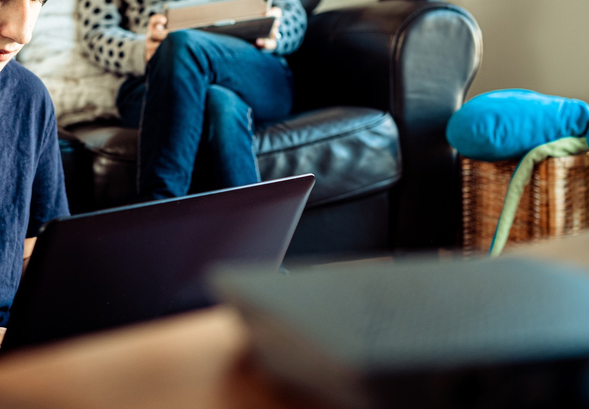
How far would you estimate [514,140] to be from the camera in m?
2.08

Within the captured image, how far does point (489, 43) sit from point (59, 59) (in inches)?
68.6

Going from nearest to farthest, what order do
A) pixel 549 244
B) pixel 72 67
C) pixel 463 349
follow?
1. pixel 463 349
2. pixel 549 244
3. pixel 72 67

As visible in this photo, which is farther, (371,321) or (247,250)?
(247,250)

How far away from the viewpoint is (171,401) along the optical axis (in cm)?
33

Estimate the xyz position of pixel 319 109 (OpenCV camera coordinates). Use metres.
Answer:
(0.06, -0.21, 2.13)

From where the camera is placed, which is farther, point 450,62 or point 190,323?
point 450,62

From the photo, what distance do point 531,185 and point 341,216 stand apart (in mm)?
418

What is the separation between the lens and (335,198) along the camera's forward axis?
6.66 ft

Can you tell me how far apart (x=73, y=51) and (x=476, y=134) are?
0.97 m

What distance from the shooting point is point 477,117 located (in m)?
2.09

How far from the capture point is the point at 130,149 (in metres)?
1.85

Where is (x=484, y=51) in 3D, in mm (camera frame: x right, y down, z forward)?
(677, -548, 3427)

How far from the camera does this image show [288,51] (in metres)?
2.26

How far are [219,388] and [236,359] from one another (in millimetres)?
29

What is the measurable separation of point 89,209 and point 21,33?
2.91 ft

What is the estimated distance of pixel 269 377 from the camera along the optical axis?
0.35 m

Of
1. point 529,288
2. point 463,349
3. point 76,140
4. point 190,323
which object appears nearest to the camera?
point 463,349

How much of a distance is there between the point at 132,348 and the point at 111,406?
0.06 metres

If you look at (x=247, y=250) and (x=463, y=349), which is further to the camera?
(x=247, y=250)

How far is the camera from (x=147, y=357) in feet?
1.22

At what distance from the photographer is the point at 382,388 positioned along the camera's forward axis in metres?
0.29

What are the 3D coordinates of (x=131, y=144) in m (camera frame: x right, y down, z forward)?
(-0.33, -0.12, 1.86)
